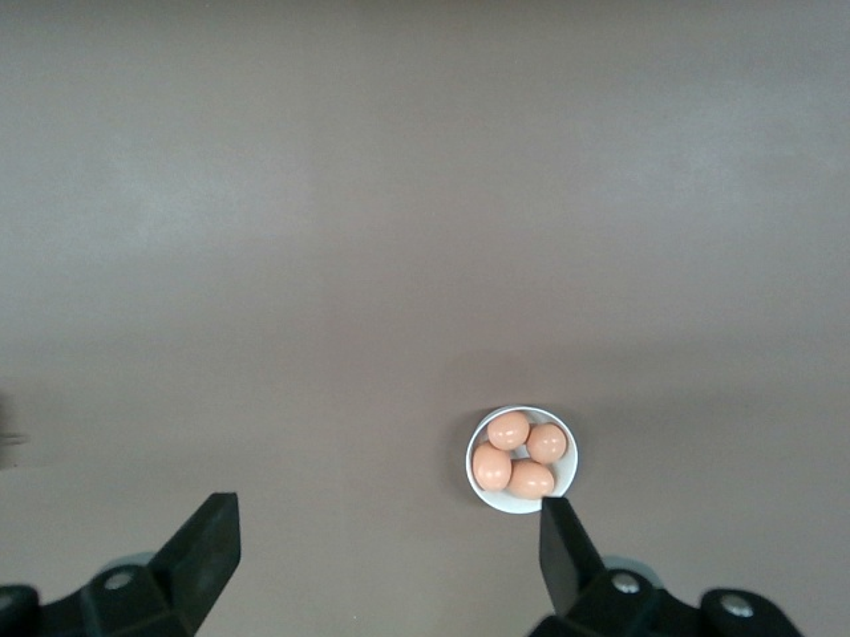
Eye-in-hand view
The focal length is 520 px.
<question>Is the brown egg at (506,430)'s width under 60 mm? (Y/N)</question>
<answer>Y</answer>
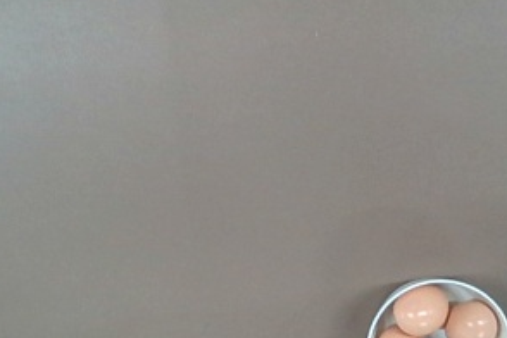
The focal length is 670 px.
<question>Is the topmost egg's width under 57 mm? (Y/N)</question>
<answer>Y</answer>
